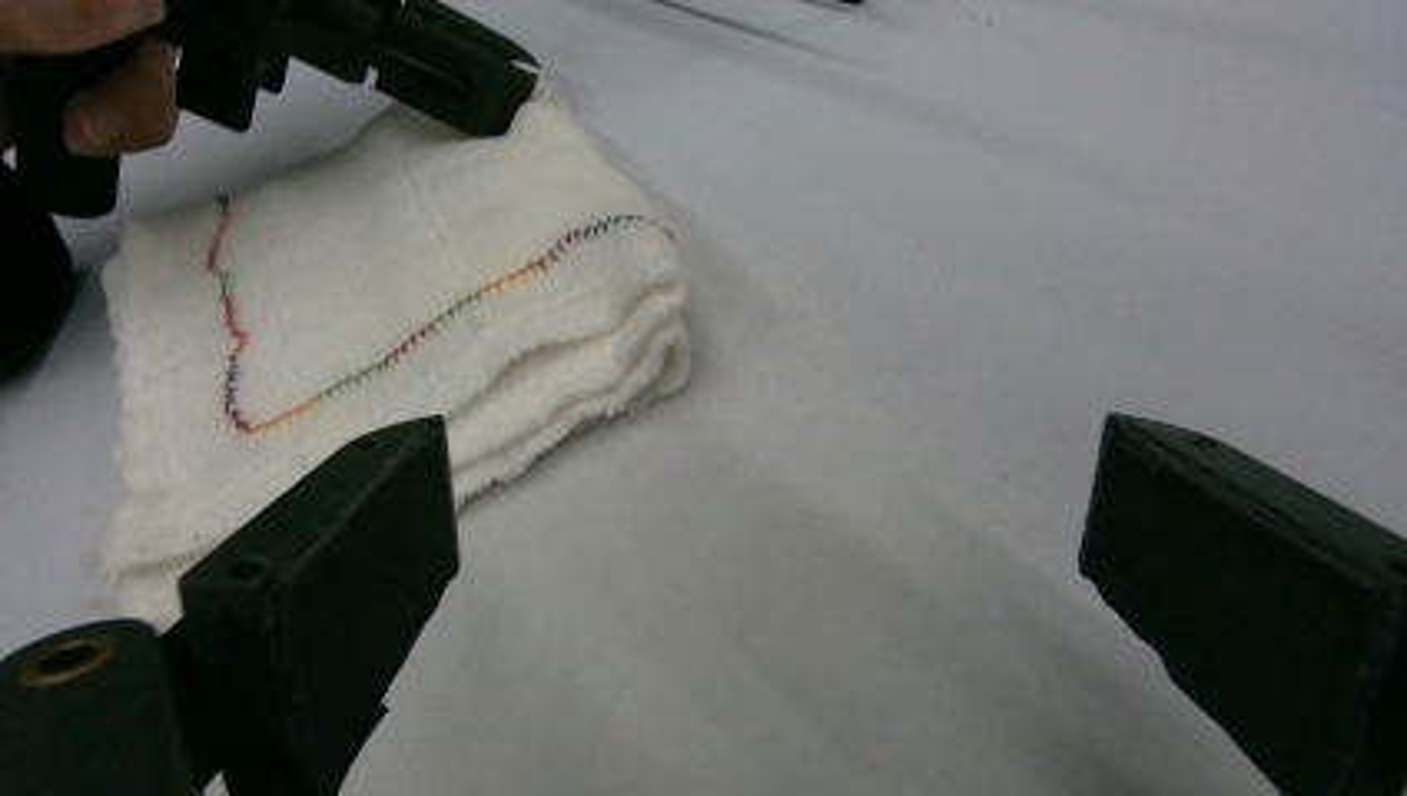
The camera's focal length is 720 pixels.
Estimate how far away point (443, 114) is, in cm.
20.4
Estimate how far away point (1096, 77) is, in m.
0.189
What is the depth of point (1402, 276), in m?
0.139
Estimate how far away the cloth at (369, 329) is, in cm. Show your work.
Actual size ≈ 13.9 cm
Edge pixels: (122, 439), (650, 205)
Size in pixels = √((650 - 122)² + (439 - 205)²) = 578 px
Distance = focal length · actual size / size in pixels = 720 · 13.9 / 578 = 17.3 cm
